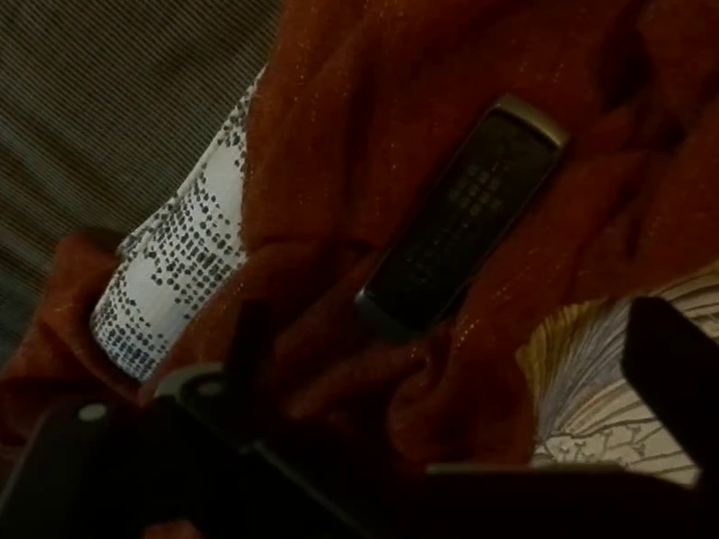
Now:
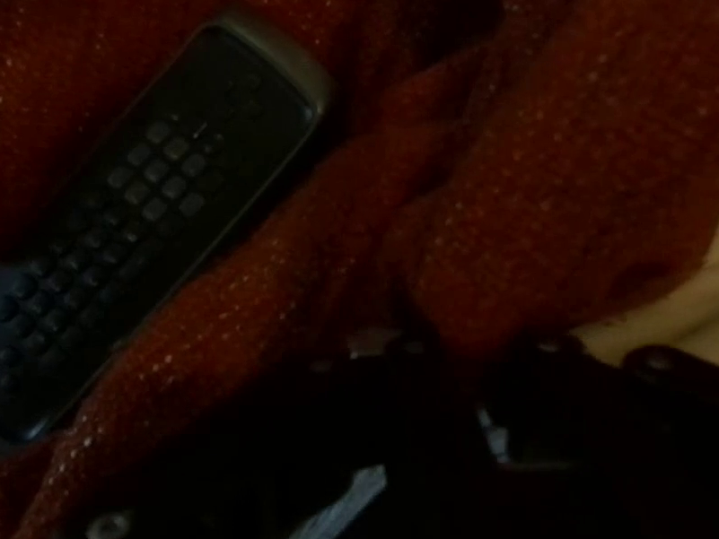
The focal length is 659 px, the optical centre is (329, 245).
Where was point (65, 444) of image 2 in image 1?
[459, 328]
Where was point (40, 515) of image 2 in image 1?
[458, 359]
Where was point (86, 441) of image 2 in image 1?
[471, 326]
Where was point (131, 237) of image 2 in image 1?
[465, 225]
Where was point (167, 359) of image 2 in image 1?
[503, 289]
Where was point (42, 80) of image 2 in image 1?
[410, 152]
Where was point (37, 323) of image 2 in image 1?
[422, 273]
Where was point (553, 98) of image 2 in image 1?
[697, 163]
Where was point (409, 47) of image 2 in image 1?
[604, 97]
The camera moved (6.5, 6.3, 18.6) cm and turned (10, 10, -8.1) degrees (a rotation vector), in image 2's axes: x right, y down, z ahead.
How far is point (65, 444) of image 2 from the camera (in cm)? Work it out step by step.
In image 1: (459, 328)
Lens distortion: small
With the camera's turn undone = (459, 328) rotated by (-10, -10, 8.1) degrees = (324, 456)
Parallax in x = 324 - 65 = 259 px
Pixels from centre = 324 - 329 = -5 px
Depth = (focal length * move right - pixels from centre * move ahead) / parallax = (659 * 6.5 - (-5) * 18.6) / 259 = (4283.5 - (-93)) / 259 = 4376.5 / 259 = 16.9 cm
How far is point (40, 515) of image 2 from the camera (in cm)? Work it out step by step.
In image 1: (458, 359)
Lens distortion: small
With the camera's turn undone = (458, 359) rotated by (-10, -10, 8.1) degrees = (319, 489)
Parallax in x = 319 - 40 = 279 px
Pixels from centre = 319 - 329 = -10 px
Depth = (focal length * move right - pixels from centre * move ahead) / parallax = (659 * 6.5 - (-10) * 18.6) / 279 = (4283.5 - (-186)) / 279 = 4469.5 / 279 = 16.0 cm
